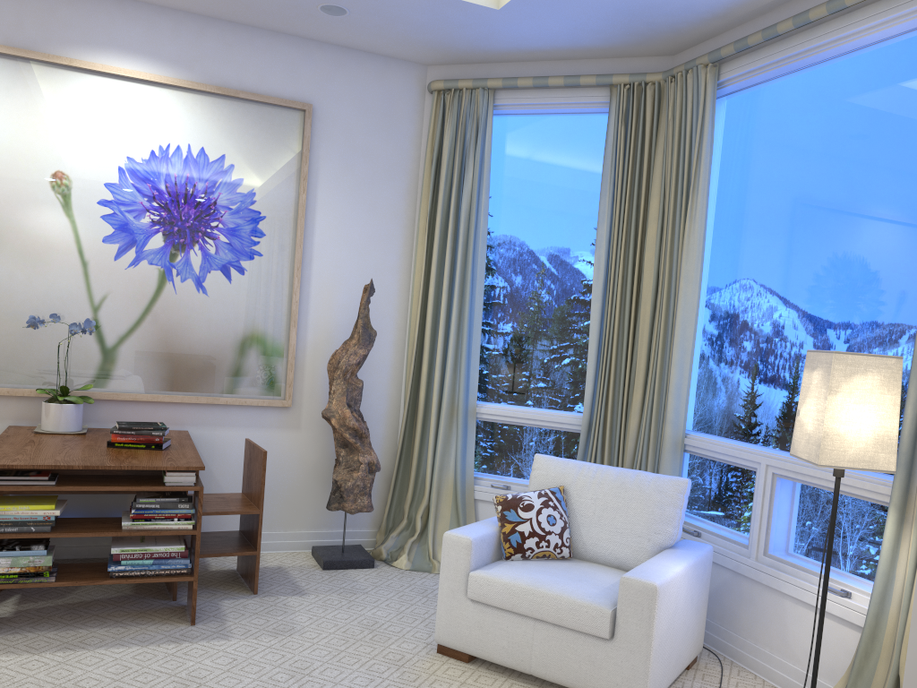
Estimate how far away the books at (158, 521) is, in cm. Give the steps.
Opposite edges: (122, 520), (195, 520)
Real size ≈ 27.5 cm
Size in pixels = 195 - 122 = 73 px
Focal length ≈ 790 px
Distance from the camera = focal length * real size / size in pixels = 790 * 27.5 / 73 = 297.6 cm
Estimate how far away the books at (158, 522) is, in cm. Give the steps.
Opposite edges: (122, 520), (195, 520)
Real size ≈ 27.5 cm
Size in pixels = 195 - 122 = 73 px
Distance from the camera = focal length * real size / size in pixels = 790 * 27.5 / 73 = 297.6 cm
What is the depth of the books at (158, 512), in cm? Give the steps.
Opposite edges: (130, 513), (195, 512)
Real size ≈ 24.2 cm
Size in pixels = sqrt((195 - 130)^2 + (513 - 512)^2) = 65 px
Distance from the camera = focal length * real size / size in pixels = 790 * 24.2 / 65 = 294.1 cm
